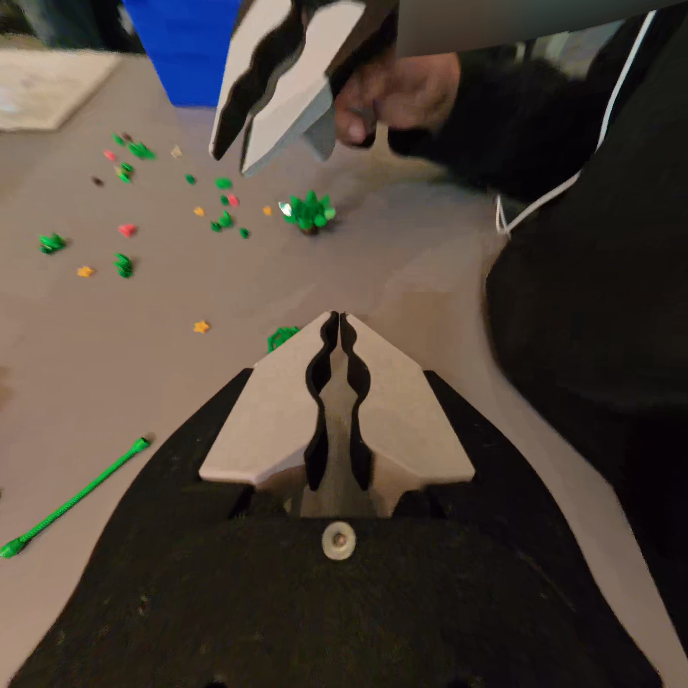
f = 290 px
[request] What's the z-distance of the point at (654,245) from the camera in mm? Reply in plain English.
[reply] Maybe 131 mm.
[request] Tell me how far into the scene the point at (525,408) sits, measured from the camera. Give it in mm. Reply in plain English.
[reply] 191 mm or so.
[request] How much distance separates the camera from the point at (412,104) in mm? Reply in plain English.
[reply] It's 224 mm away.
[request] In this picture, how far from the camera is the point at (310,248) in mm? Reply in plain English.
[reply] Maybe 264 mm.
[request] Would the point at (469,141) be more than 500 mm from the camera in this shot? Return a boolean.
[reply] False
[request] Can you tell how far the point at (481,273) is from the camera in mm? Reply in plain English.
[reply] Maybe 259 mm.
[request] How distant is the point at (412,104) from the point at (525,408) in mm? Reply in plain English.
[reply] Around 241 mm, point to point.
